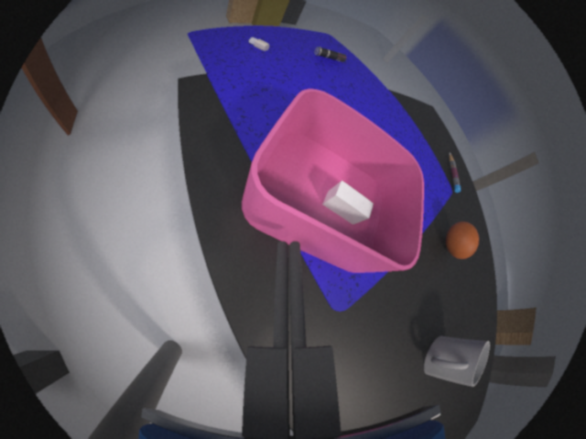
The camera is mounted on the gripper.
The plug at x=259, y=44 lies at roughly 24 centimeters from the camera.
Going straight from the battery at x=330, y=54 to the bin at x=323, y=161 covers 29 centimeters.
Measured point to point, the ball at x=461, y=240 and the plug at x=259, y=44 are 48 centimeters apart.
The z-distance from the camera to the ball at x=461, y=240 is 23 centimeters.
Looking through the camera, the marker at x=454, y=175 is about 35 centimeters away.
